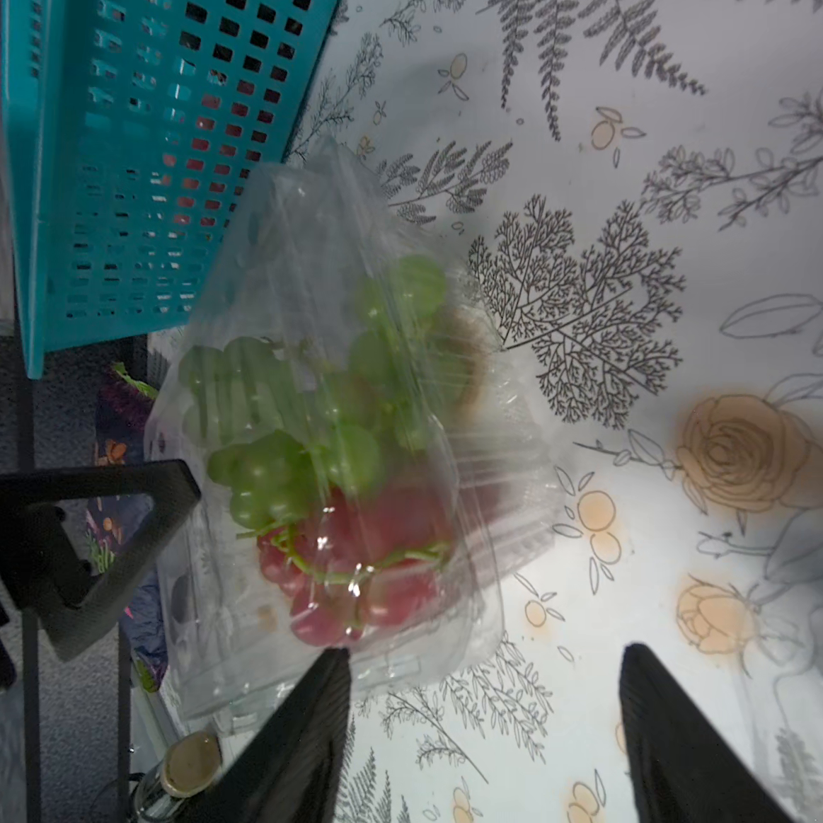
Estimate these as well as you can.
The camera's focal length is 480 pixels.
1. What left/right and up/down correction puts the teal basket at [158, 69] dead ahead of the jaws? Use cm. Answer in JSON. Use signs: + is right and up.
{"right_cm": -13.8, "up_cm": 11.6}
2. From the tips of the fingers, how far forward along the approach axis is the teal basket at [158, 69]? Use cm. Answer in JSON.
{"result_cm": 17.5}
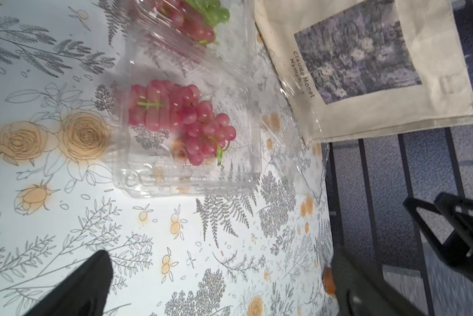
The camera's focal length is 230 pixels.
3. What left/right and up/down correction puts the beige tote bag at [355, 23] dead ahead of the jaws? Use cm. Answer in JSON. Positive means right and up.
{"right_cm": 22.4, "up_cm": 6.5}
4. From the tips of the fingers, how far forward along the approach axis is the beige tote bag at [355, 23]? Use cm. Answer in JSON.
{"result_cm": 34.2}
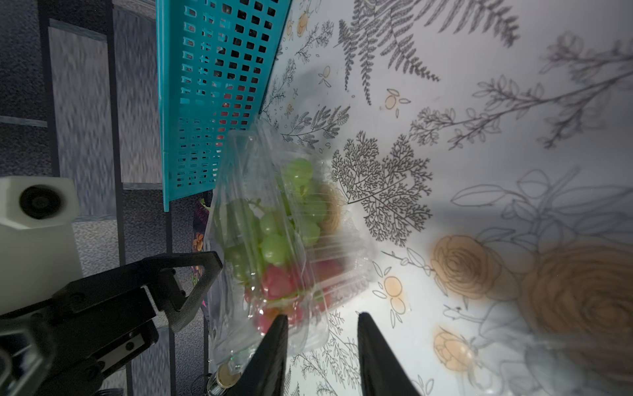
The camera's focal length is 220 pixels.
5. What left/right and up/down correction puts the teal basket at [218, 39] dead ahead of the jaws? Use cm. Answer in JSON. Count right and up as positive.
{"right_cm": -9.5, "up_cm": 12.0}
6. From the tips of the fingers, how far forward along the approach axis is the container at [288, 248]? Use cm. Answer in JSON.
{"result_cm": 5.5}
